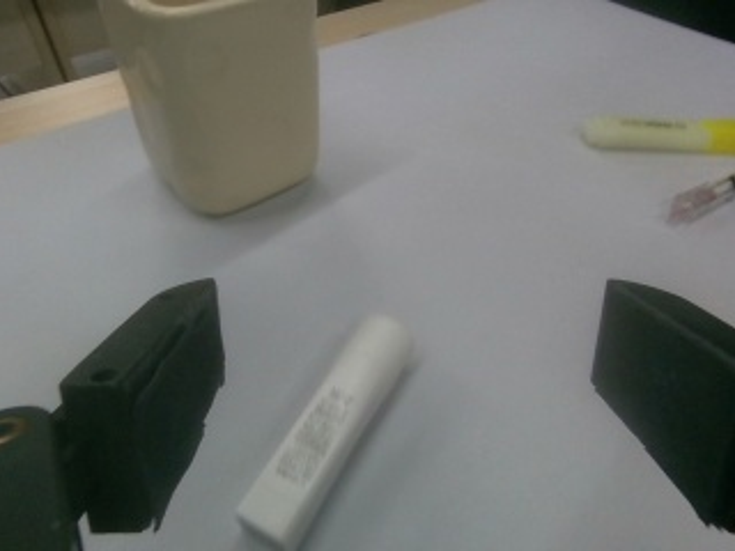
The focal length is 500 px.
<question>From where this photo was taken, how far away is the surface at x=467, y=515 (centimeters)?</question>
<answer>17.4</answer>
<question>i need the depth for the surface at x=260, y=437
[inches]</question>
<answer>7.4</answer>
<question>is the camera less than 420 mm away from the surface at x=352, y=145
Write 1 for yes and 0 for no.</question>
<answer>1</answer>
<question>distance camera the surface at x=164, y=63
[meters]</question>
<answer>0.201</answer>
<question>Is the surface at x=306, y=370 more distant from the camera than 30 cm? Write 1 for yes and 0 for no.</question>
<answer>0</answer>
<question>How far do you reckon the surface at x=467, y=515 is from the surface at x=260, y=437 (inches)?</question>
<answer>3.1</answer>
